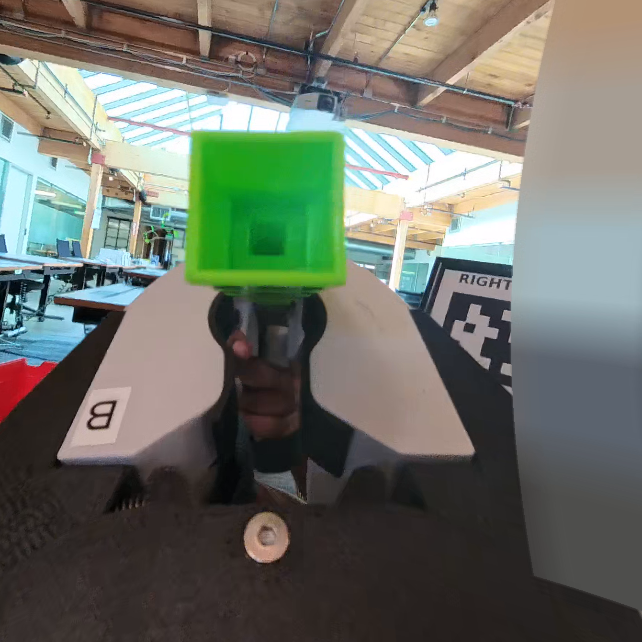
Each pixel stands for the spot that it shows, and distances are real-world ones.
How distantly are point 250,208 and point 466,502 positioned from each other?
0.07m

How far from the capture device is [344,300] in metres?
0.10

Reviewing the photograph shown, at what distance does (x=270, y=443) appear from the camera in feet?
0.83

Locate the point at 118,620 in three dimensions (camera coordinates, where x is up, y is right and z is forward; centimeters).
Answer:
(-3.3, -2.3, 4.5)

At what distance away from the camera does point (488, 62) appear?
3695mm

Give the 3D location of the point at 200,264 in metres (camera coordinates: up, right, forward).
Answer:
(0.011, -0.024, 0.071)

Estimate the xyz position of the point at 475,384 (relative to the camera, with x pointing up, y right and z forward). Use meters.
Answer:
(-0.011, 0.029, 0.082)

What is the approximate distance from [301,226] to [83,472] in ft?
0.22

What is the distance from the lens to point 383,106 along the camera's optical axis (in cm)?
412.8

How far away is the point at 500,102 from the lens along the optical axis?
4.07 m

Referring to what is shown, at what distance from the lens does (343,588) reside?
1.98 inches

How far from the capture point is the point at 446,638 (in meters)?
0.05

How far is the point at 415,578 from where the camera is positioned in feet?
0.17

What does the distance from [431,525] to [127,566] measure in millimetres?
39

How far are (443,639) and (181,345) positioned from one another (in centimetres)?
6.1

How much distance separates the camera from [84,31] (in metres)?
3.30
